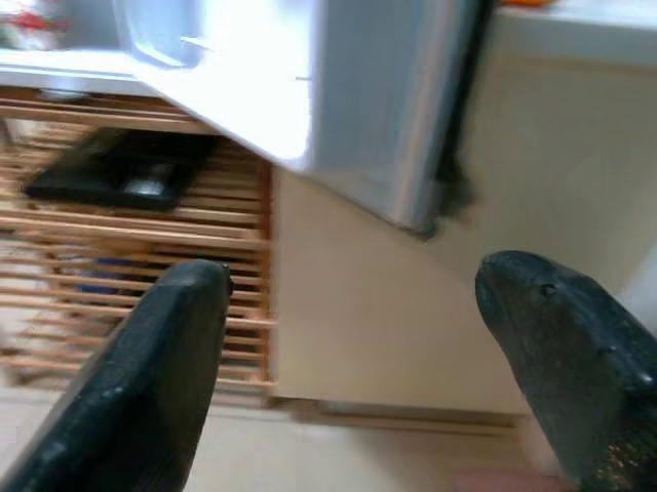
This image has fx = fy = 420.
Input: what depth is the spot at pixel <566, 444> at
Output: Around 72 mm
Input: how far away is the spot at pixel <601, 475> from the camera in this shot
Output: Around 65 mm
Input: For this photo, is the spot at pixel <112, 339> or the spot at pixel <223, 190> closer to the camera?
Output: The spot at pixel <112, 339>
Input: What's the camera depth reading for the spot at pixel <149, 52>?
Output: Around 433 mm
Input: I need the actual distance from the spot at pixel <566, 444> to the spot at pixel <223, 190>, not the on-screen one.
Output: Around 762 mm
